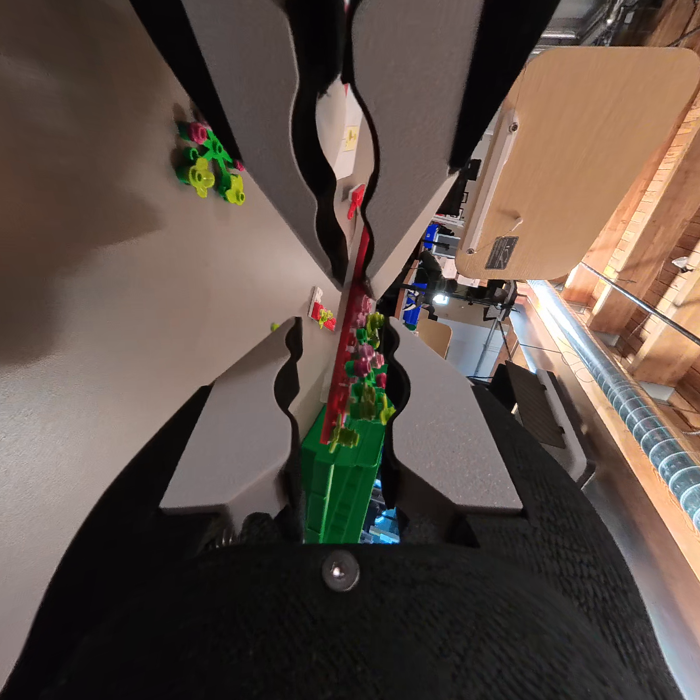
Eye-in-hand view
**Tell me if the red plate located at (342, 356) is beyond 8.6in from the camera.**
Nope.

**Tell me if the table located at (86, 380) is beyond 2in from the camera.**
Yep.

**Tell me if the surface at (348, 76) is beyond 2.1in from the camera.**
Yep.

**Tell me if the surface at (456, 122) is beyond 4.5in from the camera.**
Nope.

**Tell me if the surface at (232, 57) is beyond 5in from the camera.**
Nope.

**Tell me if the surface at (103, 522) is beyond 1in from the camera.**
Yep.

